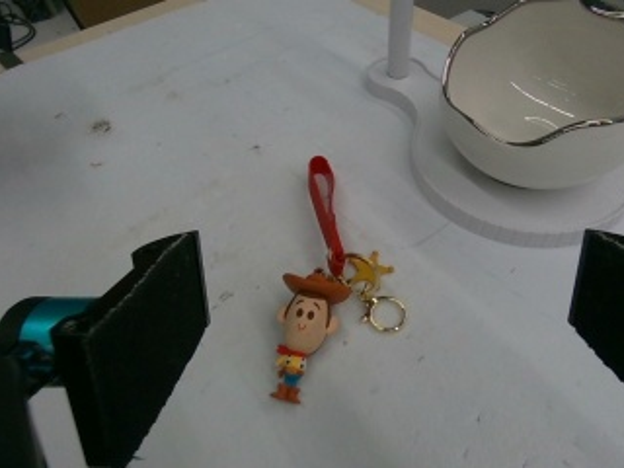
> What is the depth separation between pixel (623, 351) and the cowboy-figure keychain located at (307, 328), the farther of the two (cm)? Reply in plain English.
How much farther the cowboy-figure keychain located at (307, 328) is than pixel (623, 351) from the camera: 15.3 cm.
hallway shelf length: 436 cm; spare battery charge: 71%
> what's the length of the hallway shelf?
the hallway shelf is 436 cm long.
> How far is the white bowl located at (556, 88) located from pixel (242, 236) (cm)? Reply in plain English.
A string stretched from the white bowl located at (556, 88) to pixel (242, 236) would measure 25.5 cm.
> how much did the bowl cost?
can't tell from the photo
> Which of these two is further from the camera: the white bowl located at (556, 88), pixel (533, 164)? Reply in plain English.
As for the white bowl located at (556, 88) and pixel (533, 164), the farther away is the white bowl located at (556, 88).
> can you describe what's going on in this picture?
a cowboy-figure keychain is lying on a scuffed white surface between two dark gripper jaws. behind it to the right, a bowl with a wavy, shiny rim sits on a white base with an upright post.
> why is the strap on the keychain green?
it's actually red, not green.
